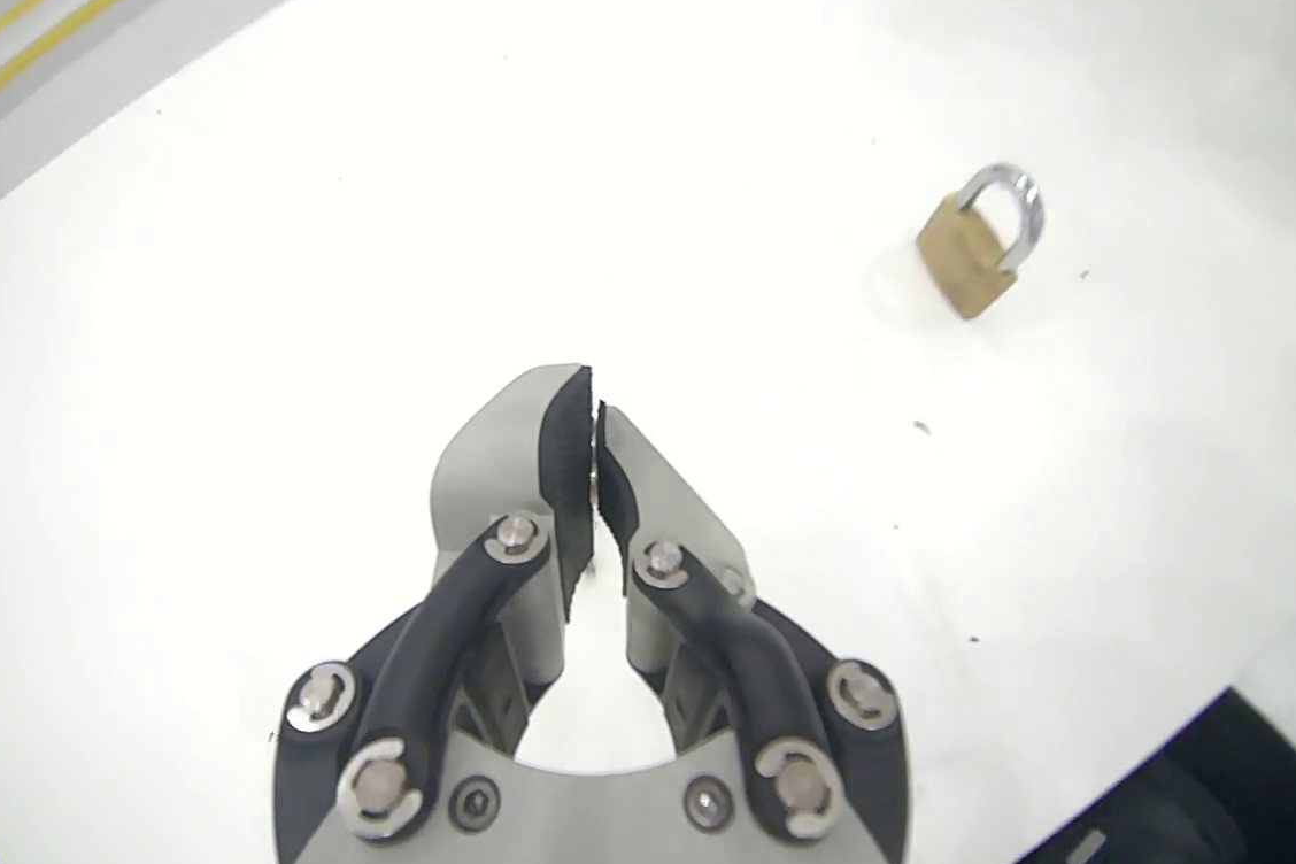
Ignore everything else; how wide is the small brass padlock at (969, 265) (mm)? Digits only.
39
